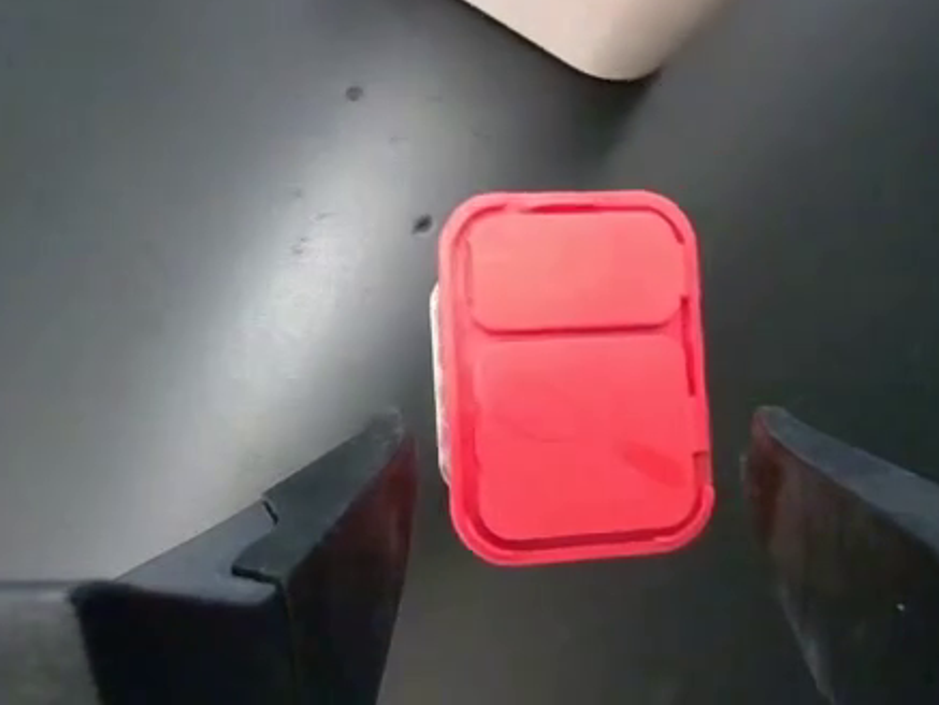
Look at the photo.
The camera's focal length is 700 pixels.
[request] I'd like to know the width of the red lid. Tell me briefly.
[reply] 4.7 centimetres
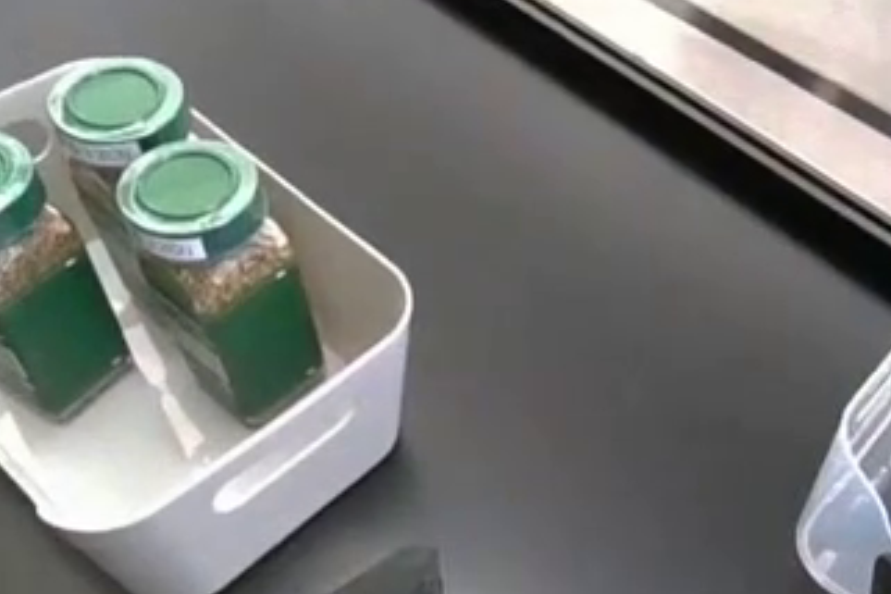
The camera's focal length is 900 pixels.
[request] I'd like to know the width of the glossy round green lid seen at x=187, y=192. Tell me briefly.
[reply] 4.2 centimetres
